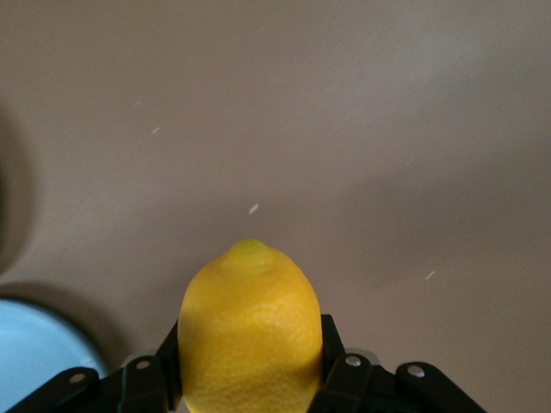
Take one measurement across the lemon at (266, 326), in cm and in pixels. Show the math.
Physical size ≈ 5.4 cm
Opposite edges: (178, 326), (320, 326)
Size in pixels = 320 - 178 = 142 px
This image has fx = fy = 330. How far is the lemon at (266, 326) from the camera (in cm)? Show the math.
Distance from the camera = focal length * physical size / size in pixels = 330 * 5.4 / 142 = 12.5 cm
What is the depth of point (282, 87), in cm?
26.0
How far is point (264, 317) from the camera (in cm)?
11.7
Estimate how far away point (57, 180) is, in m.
0.274
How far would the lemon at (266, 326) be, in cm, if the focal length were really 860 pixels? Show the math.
Distance from the camera = focal length * physical size / size in pixels = 860 * 5.4 / 142 = 32.7 cm
